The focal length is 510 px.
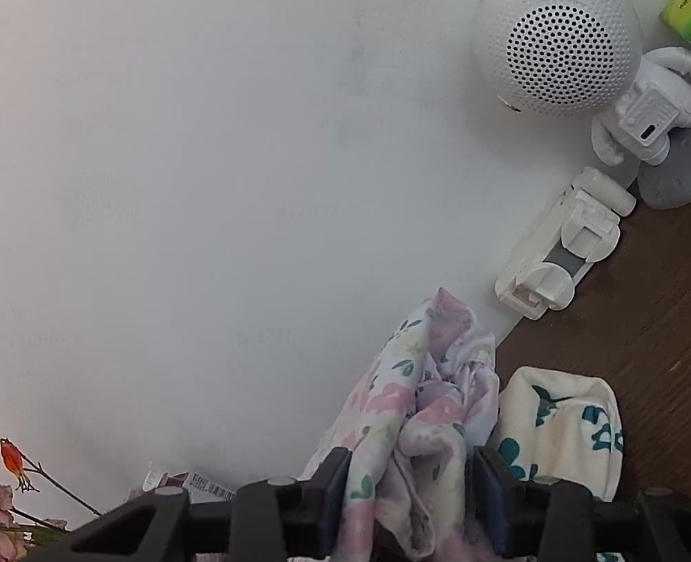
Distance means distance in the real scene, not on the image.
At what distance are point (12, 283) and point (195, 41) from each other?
0.34 meters

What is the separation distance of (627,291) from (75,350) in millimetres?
502

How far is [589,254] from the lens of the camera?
0.852 ft

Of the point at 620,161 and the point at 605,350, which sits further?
the point at 620,161

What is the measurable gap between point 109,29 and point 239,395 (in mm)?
325

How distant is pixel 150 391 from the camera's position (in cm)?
48.6

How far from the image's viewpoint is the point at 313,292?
1.236 ft

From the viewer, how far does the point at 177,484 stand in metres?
0.51

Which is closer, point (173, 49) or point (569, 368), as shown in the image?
point (569, 368)

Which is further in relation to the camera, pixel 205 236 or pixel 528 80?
pixel 205 236

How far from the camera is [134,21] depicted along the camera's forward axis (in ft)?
0.98

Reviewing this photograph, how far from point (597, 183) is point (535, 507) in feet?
0.71

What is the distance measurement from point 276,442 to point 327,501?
15.66 inches

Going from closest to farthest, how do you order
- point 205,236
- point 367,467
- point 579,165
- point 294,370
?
point 367,467 → point 579,165 → point 205,236 → point 294,370

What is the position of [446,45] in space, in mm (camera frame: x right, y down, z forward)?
(53, -135, 267)

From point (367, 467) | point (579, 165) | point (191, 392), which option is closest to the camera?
point (367, 467)

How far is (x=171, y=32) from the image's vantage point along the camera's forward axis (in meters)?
0.30

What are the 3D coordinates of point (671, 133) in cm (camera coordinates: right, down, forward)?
(15.6, -7.7, 21.0)

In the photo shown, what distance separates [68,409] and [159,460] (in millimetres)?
134

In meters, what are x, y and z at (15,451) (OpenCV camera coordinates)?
(-0.357, 0.166, 0.442)

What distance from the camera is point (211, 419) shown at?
48.4cm

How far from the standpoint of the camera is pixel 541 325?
29.8cm

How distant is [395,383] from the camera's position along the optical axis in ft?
0.46
